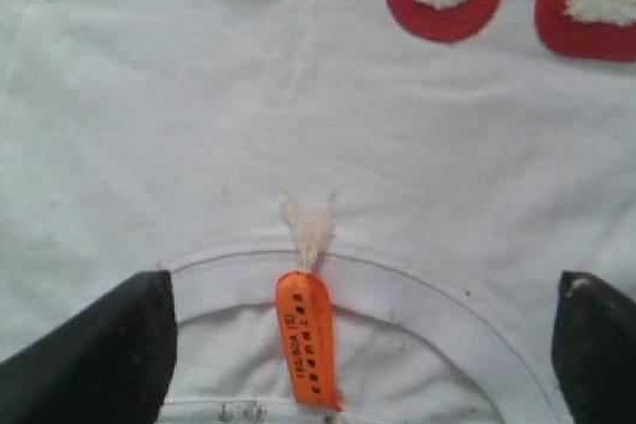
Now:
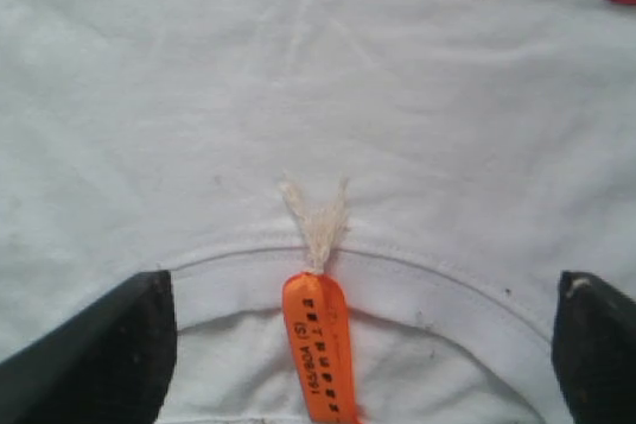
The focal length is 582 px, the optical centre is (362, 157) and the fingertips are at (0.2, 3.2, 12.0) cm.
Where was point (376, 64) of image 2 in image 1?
[363, 98]
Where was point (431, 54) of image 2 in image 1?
[408, 91]
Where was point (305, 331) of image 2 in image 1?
[294, 322]
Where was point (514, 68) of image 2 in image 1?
[477, 105]
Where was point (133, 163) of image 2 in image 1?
[153, 174]
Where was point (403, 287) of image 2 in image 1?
[379, 287]
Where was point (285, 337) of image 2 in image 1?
[276, 328]
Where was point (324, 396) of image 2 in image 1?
[308, 379]
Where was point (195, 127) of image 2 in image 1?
[207, 146]
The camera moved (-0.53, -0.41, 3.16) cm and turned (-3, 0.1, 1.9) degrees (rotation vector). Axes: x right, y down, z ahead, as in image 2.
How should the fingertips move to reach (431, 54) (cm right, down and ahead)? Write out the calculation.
Same point in image 1: (408, 91)
Lens distortion: small
Without the rotation = (408, 91) rotated by (3, -0.1, -1.9) degrees = (405, 58)
Parallax in x = 405 − 431 = -26 px
Pixels from centre = 405 − 362 = 43 px
Depth = (focal length × move right − pixels from centre × move ahead) ÷ parallax = (582 × (-0.53) − 43 × 3.16) ÷ (-26) = (-308.46 − 135.88) ÷ (-26) = -444.34 ÷ (-26) = 17.1 cm
Right of the camera = (x − centre x) × depth ÷ focal length = (431 − 362) × 17.1 ÷ 582 = 2.0 cm
Down from the camera = (y − centre y) × depth ÷ focal length = (54 − 157) × 17.1 ÷ 582 = -3.0 cm
From the fingertips = (right, down, depth) − fingertips = (2.0, -3.0, 17.1) − (0.2, 3.2, 12.0) = (1.8, -6.2, 5.1) cm
Is that point where the fingertips would close? no
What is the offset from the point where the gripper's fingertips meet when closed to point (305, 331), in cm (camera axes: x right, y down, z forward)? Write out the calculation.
Same point in image 1: (294, 322)
Lens distortion: small
Without the rotation = (294, 322) rotated by (3, -0.1, -1.9) degrees = (299, 292)
Parallax in y = 292 − 331 = -39 px
Pixels from centre = 292 − 157 = 135 px
Depth = (focal length × move down − pixels from centre × move ahead) ÷ parallax = (582 × (-0.41) − 135 × 3.16) ÷ (-39) = (-238.62 − 426.6) ÷ (-39) = -665.22 ÷ (-39) = 17.1 cm
Right of the camera = (x − centre x) × depth ÷ focal length = (305 − 362) × 17.1 ÷ 582 = -1.7 cm
Down from the camera = (y − centre y) × depth ÷ focal length = (331 − 157) × 17.1 ÷ 582 = 5.1 cm
From the fingertips = (right, down, depth) − fingertips = (-1.7, 5.1, 17.1) − (0.2, 3.2, 12.0) = (-1.9, 1.9, 5.1) cm
Is that point where the fingertips would close? no
